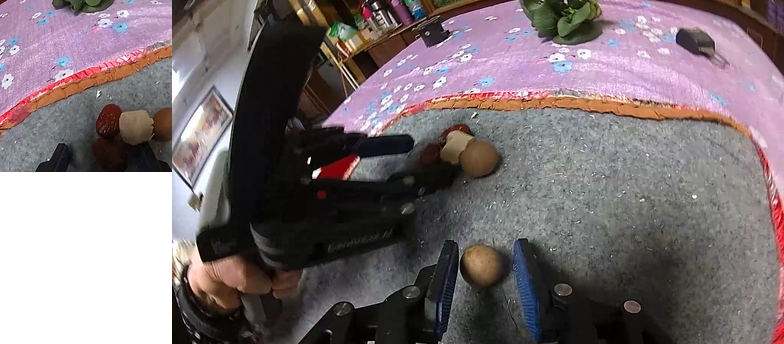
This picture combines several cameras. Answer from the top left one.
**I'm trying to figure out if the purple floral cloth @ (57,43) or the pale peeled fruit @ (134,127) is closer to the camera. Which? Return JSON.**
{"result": "pale peeled fruit"}

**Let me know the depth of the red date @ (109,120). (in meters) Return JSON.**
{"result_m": 0.125}

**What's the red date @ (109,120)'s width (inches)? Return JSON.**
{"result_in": 0.7}

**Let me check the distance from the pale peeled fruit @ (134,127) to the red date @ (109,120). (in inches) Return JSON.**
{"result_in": 0.8}

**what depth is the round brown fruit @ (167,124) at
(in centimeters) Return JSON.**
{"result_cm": 11.0}

